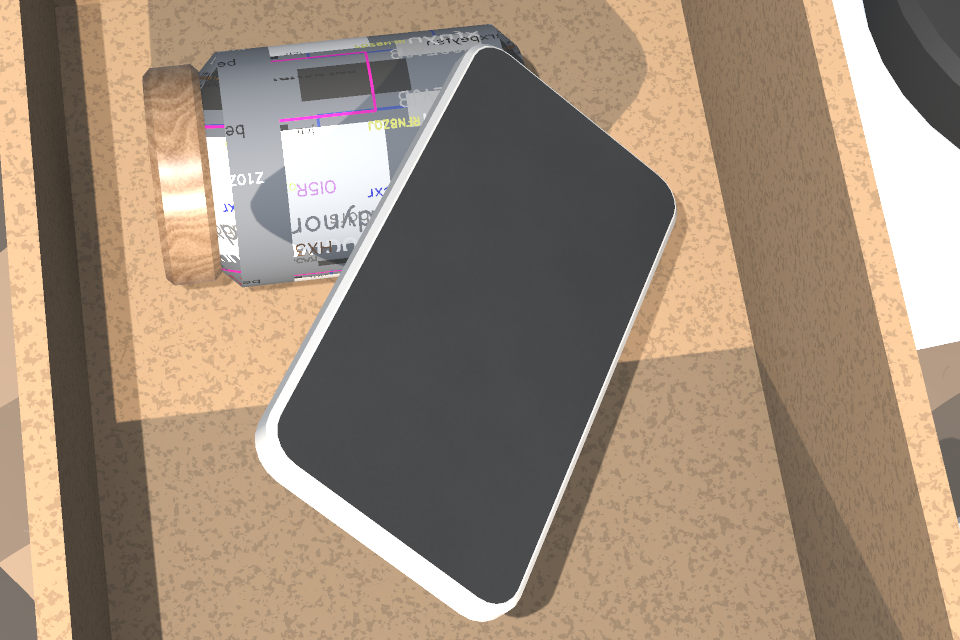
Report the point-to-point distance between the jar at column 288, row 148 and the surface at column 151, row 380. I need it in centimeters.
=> 8.4cm
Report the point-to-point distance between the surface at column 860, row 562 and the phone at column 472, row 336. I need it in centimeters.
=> 11.1cm
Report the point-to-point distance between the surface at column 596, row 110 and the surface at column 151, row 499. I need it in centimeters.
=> 17.4cm
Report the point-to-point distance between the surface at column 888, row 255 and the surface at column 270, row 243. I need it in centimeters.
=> 16.5cm
